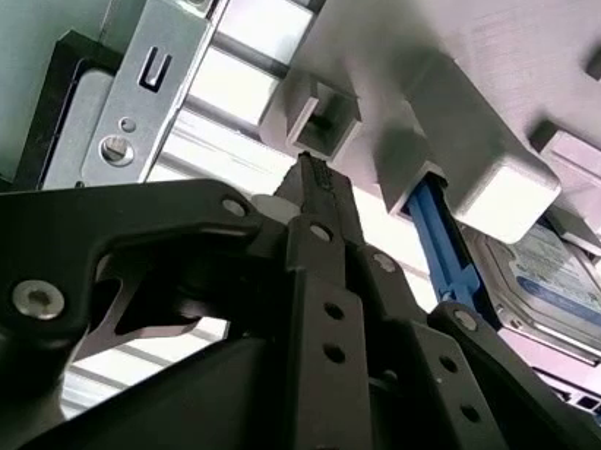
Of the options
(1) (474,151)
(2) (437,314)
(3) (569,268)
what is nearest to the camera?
(2) (437,314)

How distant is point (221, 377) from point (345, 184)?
0.283 feet

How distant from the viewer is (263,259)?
11.1cm

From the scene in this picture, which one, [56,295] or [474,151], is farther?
[474,151]

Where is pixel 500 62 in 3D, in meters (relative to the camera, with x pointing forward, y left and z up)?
(0.314, -0.107, 0.087)

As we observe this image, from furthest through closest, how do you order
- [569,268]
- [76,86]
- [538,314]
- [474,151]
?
1. [569,268]
2. [538,314]
3. [474,151]
4. [76,86]

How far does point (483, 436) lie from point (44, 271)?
0.064 metres

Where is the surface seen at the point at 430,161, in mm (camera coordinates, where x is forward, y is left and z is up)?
(304, -67, 33)

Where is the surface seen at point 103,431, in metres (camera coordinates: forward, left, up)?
(0.063, 0.022, -0.023)

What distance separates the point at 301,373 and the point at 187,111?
278 millimetres

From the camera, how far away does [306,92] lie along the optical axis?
0.297 m

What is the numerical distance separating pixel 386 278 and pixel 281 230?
0.079 feet

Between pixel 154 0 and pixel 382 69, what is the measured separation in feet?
0.642

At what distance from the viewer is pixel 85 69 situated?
0.494 feet

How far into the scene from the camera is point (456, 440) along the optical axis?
0.078 m

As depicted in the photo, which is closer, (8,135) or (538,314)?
(8,135)

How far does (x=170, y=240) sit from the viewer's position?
0.323ft

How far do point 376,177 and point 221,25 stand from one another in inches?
4.92

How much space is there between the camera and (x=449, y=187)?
0.216m

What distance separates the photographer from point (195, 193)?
0.364ft

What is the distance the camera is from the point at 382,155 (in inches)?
13.48

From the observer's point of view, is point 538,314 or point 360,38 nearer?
point 538,314

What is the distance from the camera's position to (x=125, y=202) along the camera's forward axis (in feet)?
0.321
